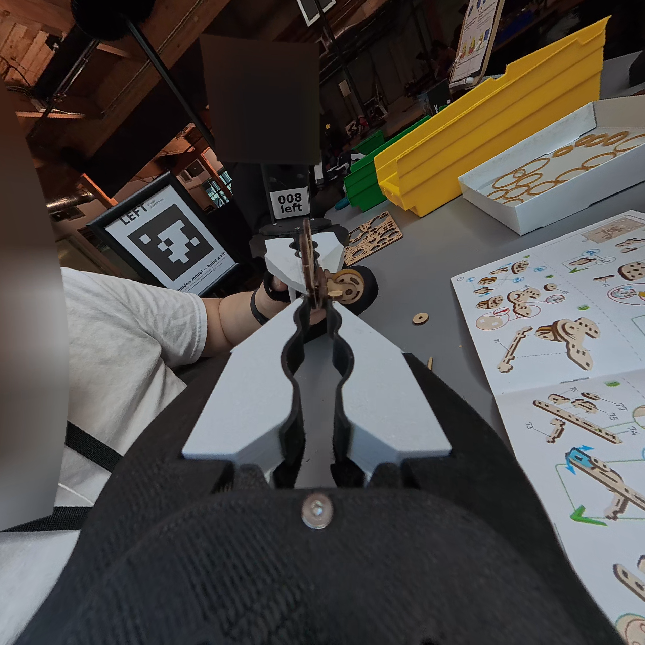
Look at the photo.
- Of the point at (45, 147) and the point at (100, 224), is the latter farther from the camera?
- No
- Work out how far the point at (178, 11) is from the camera's viewpoint.
- The depth is 358.4 cm.
- For this image, determine the depth of the point at (194, 454).
- Somewhere near 6.4 cm.
- which of the point at (139, 431) and the point at (609, 589) does the camera see from farther away
- That's the point at (139, 431).
- If you stretched a string from the point at (45, 147) straight to the point at (609, 589), how long would it be?
- Somewhere around 653.5 cm.
- What is the distance between the camera and the point at (527, 335)?
- Around 17.9 cm.
- Work out how far the point at (194, 454) is from the point at (139, 431).
- I get 29.3 cm.
